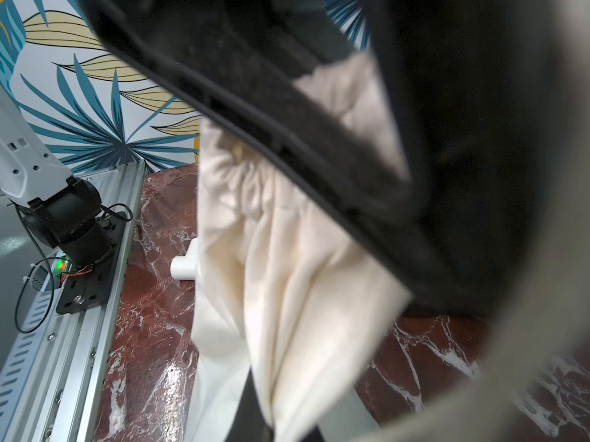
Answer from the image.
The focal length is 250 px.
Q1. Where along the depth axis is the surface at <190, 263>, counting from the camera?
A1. Its depth is about 0.361 m.

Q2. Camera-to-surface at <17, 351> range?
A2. Estimated at 0.308 m.

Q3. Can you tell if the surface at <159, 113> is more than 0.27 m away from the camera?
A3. yes

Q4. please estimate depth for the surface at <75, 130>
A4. About 0.545 m.

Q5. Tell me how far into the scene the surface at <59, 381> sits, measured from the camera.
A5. 0.285 m.

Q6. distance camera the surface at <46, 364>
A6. Looks like 0.297 m.

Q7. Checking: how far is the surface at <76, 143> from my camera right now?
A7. Estimated at 0.562 m.

